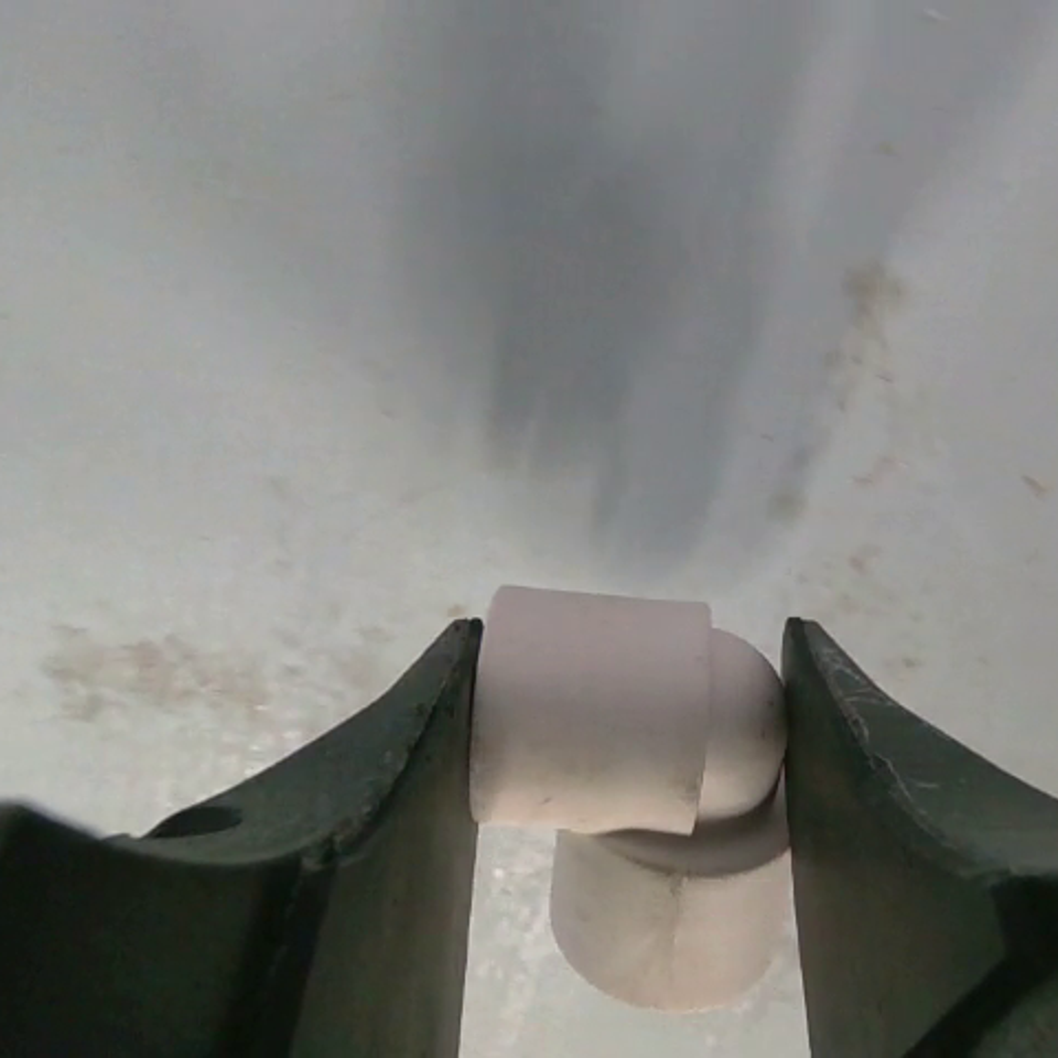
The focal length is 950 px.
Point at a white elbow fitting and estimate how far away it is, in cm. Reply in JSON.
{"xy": [627, 728], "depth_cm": 11.8}
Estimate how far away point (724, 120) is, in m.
0.143
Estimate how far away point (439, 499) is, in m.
0.164
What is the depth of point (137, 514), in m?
0.154
